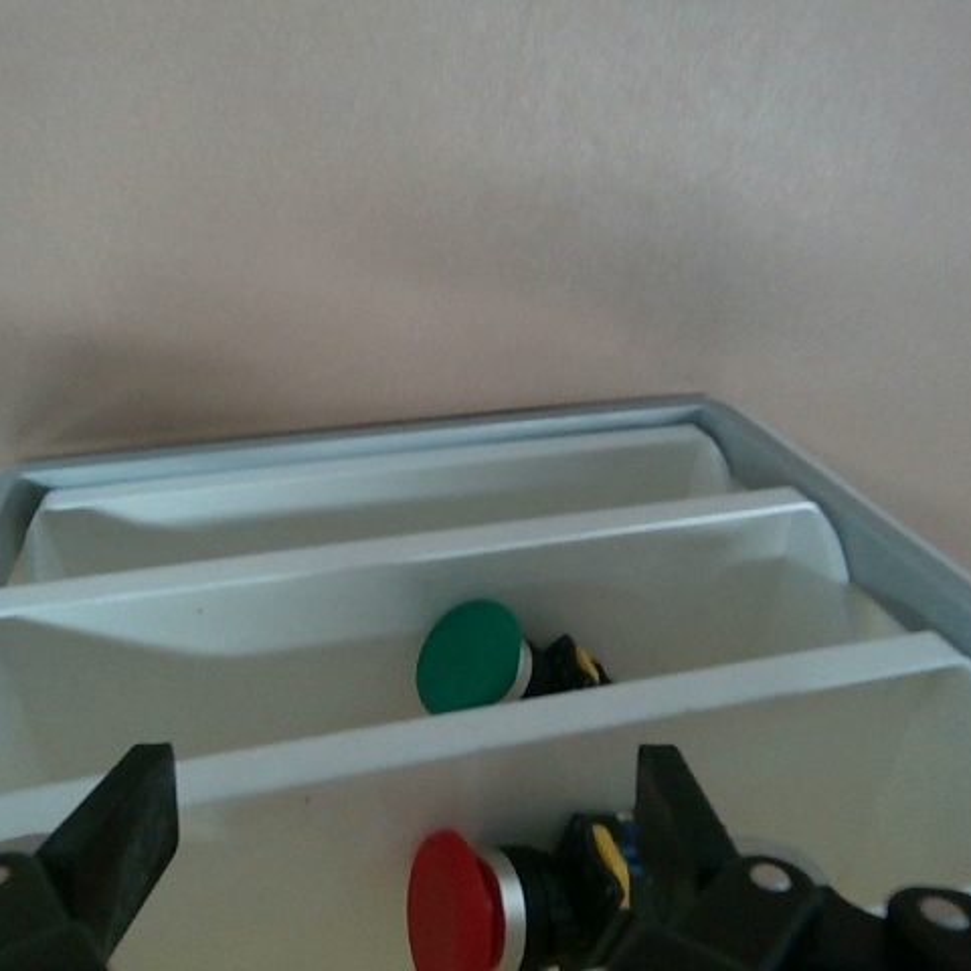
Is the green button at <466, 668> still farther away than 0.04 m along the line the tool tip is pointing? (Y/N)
Y

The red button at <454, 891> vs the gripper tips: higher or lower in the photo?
lower

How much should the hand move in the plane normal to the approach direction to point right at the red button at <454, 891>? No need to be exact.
right: 1 cm and down: 3 cm

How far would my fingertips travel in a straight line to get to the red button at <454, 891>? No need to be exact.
3 cm

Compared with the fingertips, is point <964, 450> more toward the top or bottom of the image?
top

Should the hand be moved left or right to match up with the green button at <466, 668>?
right

